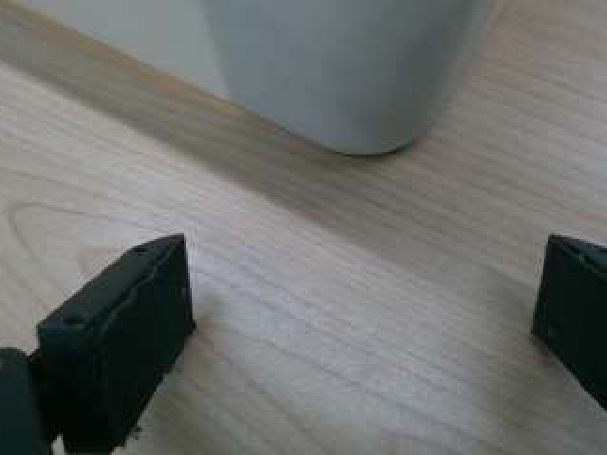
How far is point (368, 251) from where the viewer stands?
111 millimetres

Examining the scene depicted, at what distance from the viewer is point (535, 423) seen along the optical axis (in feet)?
0.292

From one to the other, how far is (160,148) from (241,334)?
0.065 metres

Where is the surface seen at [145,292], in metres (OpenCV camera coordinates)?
(-0.026, 0.011, 0.071)

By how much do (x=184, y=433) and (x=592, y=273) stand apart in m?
0.088

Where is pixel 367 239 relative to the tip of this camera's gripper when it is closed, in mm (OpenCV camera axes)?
(2, -3, 1)

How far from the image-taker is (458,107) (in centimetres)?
13.4

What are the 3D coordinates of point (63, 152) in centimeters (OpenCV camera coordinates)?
(-7.4, -2.3, 13.1)

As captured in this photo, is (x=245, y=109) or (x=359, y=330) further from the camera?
(x=245, y=109)

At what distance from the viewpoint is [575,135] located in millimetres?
127

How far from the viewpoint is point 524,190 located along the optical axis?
118 millimetres

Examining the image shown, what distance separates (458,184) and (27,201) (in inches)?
4.92

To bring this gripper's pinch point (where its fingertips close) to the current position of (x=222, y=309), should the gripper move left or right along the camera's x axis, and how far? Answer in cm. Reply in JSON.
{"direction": "left", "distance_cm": 3.5}

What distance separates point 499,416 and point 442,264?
0.038 meters

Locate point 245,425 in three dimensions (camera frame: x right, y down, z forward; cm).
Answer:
(-1.3, 4.4, 9.2)

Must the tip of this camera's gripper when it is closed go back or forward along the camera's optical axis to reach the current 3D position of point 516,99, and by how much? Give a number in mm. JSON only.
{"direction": "forward", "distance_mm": 23}

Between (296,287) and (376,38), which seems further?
(296,287)

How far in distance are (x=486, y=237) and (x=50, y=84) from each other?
0.151 metres

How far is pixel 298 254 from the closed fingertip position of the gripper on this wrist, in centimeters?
1.7

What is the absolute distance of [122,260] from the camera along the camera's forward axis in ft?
0.250

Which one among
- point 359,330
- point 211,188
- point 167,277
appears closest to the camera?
point 167,277

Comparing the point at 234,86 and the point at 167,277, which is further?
the point at 234,86

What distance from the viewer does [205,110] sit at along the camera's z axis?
13.7 cm

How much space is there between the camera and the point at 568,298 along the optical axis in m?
0.074

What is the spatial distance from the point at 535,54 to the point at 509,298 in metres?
0.098

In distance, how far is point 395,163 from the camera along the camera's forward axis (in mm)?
124

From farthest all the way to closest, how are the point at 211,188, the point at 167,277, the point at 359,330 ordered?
the point at 211,188 → the point at 359,330 → the point at 167,277
